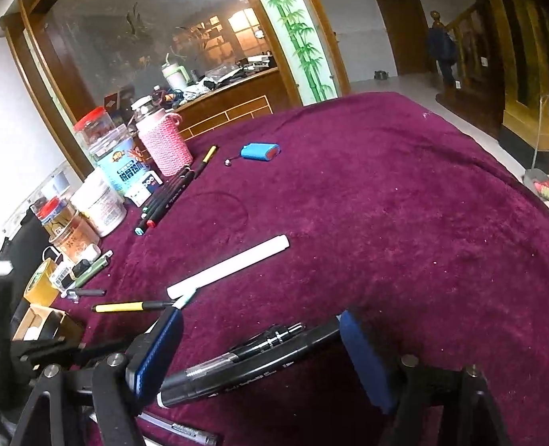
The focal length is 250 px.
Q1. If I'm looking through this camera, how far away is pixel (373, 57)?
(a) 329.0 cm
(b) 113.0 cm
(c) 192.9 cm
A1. a

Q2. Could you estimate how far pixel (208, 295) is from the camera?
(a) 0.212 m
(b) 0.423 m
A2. a

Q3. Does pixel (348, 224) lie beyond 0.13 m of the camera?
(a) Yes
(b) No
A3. a

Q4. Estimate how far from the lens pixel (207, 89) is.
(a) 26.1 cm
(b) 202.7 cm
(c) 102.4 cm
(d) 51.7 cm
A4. c

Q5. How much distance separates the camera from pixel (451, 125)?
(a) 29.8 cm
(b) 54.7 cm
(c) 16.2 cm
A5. a

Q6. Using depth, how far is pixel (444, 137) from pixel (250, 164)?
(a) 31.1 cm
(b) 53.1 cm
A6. a

